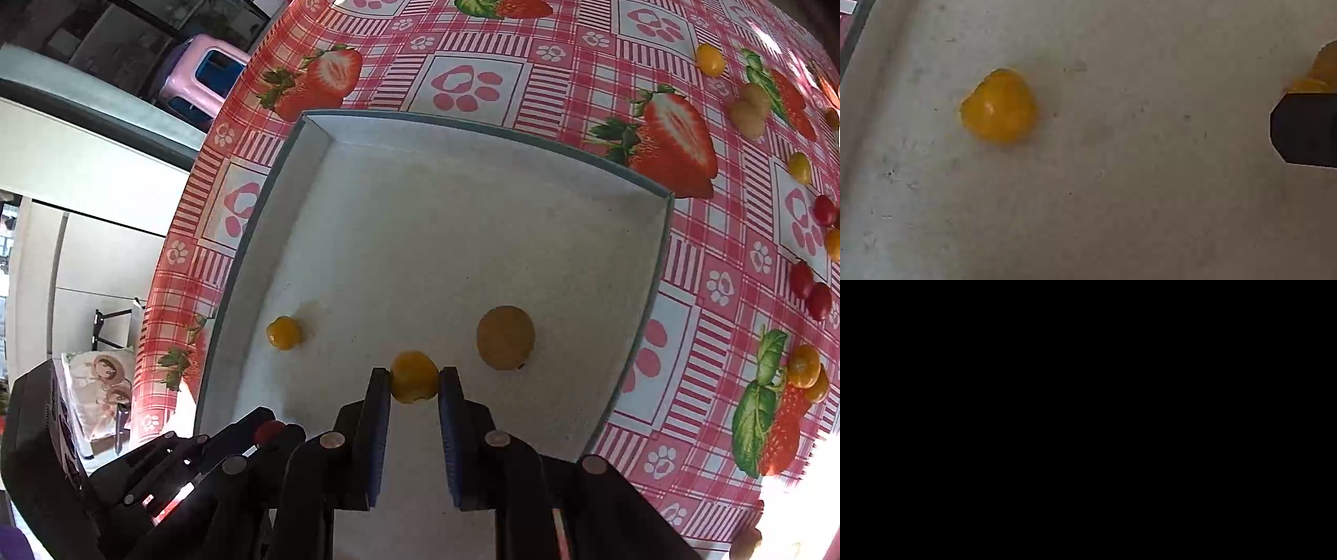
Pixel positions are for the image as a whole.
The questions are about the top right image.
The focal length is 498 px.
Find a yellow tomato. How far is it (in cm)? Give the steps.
Pixel: (999, 107)
Endpoints: (976, 137), (1028, 85)
Apparent span = sqrt((1028 - 976)^2 + (137 - 85)^2) = 74 px
True span ≈ 2.0 cm
Depth = focal length * true span / apparent span = 498 * 2.0 / 74 = 13.5 cm
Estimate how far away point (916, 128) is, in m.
0.144
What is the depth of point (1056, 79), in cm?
15.1
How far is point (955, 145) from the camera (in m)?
0.144
